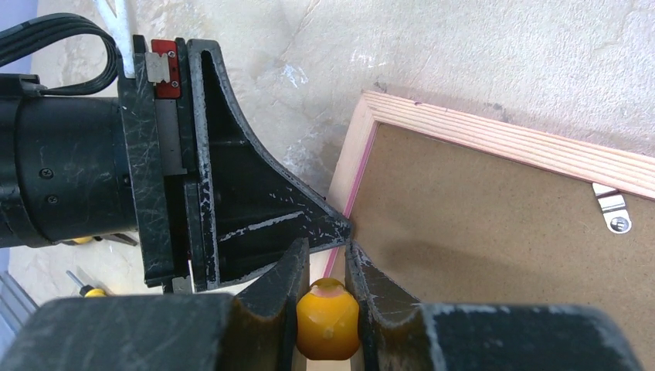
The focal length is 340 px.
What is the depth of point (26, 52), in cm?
9.8
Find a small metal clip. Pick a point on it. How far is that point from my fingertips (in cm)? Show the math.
Where the fingertips would meet: pixel (329, 249), depth ≈ 14.8 cm
Small metal clip: pixel (610, 199), depth ≈ 13.2 cm
Ahead = object depth - fingertip depth = 13.2 - 14.8 = -1.6 cm
Right of the fingertips ≈ 11.2 cm
Down from the fingertips ≈ -2.3 cm
Distance = √(ahead² + right² + down²) = √((-1.6)² + 11.2² + (-2.3)²) = 11.5 cm
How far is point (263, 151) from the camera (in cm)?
14.1
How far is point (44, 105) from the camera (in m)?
0.116
